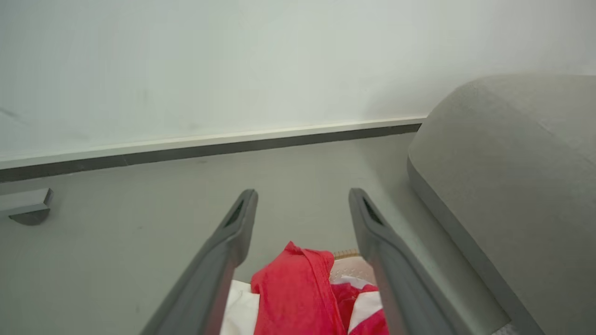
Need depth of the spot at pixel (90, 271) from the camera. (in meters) 0.427m or so.
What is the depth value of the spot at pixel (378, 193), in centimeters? That's 64.4cm.
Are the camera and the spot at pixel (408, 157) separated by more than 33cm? Yes
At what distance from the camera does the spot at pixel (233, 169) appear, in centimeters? Roughly 64.6cm.
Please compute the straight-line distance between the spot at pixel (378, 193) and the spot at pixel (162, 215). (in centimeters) Looks like 56.1cm.
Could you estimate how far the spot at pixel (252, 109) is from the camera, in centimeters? Roughly 59.9cm from the viewpoint.
